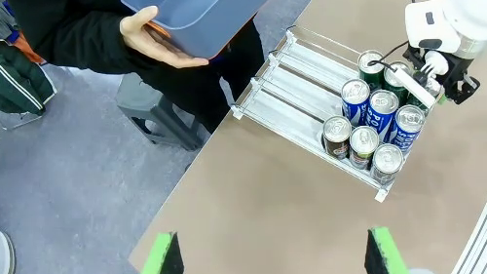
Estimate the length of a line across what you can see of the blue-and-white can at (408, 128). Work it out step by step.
Real size ≈ 4.9 cm
Edge pixels: (393, 120), (418, 134)
Apparent size = √((418 - 393)² + (134 - 120)²) = 29 px
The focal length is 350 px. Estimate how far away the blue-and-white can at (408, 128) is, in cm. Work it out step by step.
Distance from the camera = focal length × real size / apparent size = 350 × 4.9 / 29 = 59.1 cm
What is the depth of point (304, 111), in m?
0.763
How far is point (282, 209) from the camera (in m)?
0.700
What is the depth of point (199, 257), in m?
0.693
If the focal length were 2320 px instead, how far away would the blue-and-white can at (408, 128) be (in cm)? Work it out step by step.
Distance from the camera = focal length × real size / apparent size = 2320 × 4.9 / 29 = 392.0 cm
